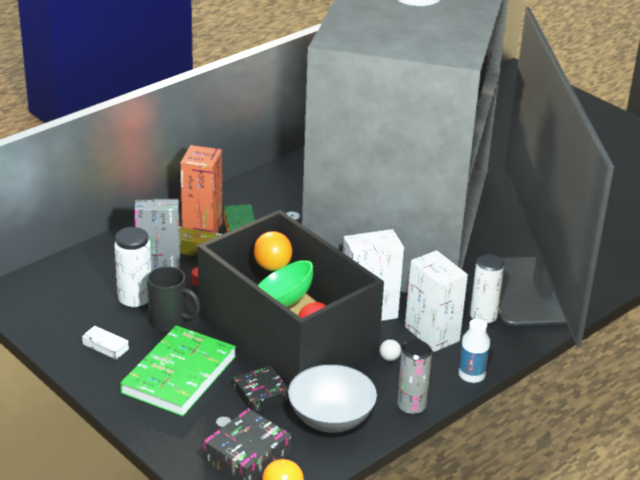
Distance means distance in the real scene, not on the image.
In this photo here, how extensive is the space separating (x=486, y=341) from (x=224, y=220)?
717 mm

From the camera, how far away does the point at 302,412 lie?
2341 millimetres

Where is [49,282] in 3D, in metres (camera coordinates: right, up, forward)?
(-0.542, -0.085, 2.721)

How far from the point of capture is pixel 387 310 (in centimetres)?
264.5

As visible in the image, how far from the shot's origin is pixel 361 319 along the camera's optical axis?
2.483 metres

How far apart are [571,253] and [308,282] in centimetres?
48.0

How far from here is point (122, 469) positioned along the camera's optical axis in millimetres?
3270

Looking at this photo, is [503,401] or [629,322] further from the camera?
[629,322]

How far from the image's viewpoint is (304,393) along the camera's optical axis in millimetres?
2433

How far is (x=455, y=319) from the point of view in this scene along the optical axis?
2.569 meters

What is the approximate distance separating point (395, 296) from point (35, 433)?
91.8 centimetres

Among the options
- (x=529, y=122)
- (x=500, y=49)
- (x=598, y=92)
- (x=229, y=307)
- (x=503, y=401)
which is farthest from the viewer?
(x=598, y=92)

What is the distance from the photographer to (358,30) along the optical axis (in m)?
2.549

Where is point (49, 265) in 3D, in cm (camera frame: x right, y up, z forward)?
(-55.1, -5.2, 276.9)

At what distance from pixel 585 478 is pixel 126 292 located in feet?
4.712

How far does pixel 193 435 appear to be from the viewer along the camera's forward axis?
2368mm

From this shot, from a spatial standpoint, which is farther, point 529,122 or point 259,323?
point 529,122
